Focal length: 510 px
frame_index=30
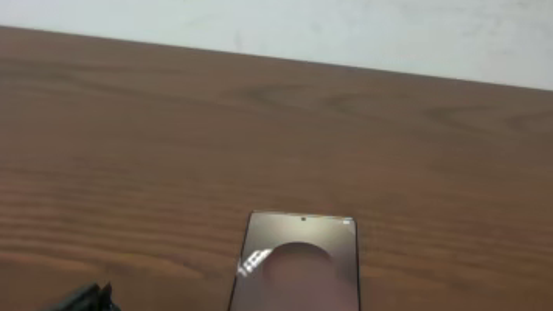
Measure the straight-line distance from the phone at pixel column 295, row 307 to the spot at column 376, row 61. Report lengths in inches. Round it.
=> 15 inches
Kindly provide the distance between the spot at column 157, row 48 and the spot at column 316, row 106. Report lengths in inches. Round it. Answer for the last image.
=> 8 inches
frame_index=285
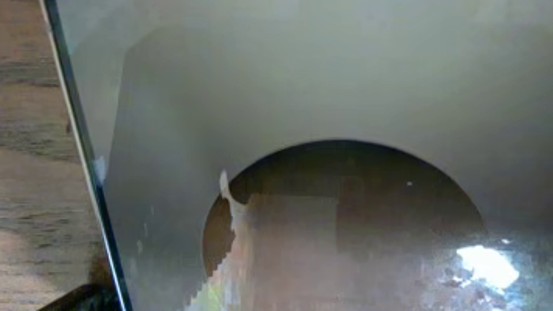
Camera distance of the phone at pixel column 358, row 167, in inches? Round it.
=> 3 inches
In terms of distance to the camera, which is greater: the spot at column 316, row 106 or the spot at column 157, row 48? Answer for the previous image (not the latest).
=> The spot at column 157, row 48
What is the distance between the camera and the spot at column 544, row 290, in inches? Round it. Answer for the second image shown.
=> 3 inches
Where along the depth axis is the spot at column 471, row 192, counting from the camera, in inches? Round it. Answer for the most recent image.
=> 3 inches
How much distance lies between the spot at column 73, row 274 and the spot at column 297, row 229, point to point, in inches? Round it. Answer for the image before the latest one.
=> 6 inches
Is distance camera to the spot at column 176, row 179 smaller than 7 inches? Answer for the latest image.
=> Yes
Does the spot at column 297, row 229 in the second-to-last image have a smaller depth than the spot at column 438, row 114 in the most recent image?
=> No
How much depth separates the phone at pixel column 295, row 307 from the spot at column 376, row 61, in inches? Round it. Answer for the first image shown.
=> 12 inches
